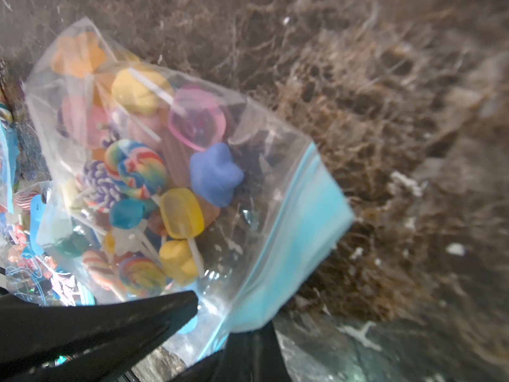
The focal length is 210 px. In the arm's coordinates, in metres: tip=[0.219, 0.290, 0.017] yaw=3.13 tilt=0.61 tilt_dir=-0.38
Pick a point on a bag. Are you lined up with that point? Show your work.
Bag: at (39, 281)
Going straight down, the gripper lands at: (258, 304)
Gap right in the image: about -0.280 m
Gap up in the image: about -0.086 m (measured in the arm's xy plane; from this camera angle, the point appears above the landing spot)
Image right, in the arm's axes = (cos(yaw), sin(yaw)) = (cos(3.13), sin(3.13)) = (-1.000, 0.012)
Image up, in the arm's axes = (-sin(yaw), cos(yaw)) = (-0.012, -1.000)
Move = gap right * image right + gap up * image up = -0.280 * (-1.000, 0.012) + (-0.086) * (-0.012, -1.000) = (0.281, 0.083) m
Target = tip + move = (0.219, 0.290) + (0.281, 0.083) = (0.500, 0.373) m
Length of the move = sqrt(0.281^2 + 0.083^2) = 0.293 m
Lined up (within 0.02 m)? 0.293 >= 0.02, so no
